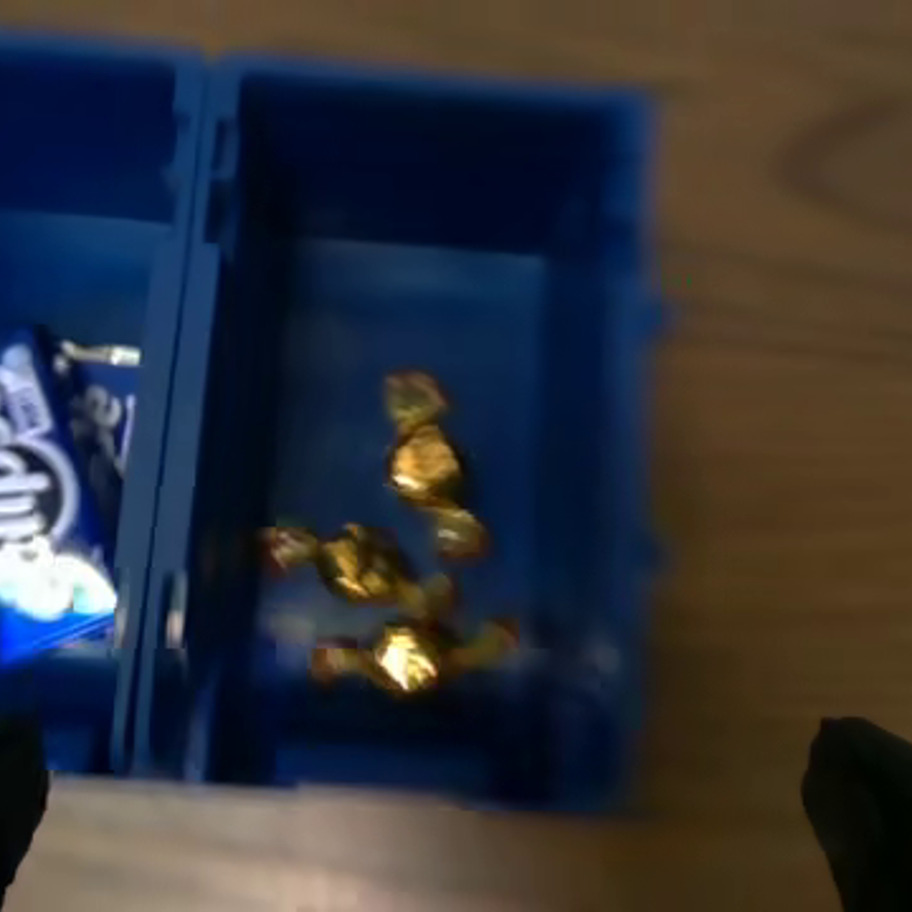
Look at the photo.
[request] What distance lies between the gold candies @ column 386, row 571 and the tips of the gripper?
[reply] 14.0 cm
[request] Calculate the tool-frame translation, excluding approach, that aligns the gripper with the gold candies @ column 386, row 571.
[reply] 1.6 cm left, then 6.6 cm down
